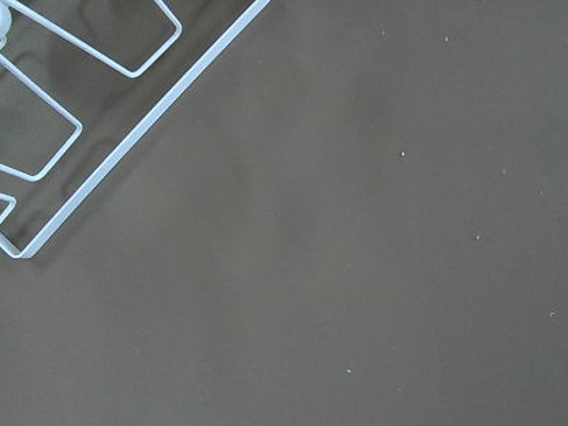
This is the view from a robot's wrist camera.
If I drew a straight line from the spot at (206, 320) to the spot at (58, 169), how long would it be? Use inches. 5.2
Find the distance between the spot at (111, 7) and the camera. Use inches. 16.0
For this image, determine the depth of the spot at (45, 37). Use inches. 16.1
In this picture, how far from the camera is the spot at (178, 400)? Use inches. 15.0
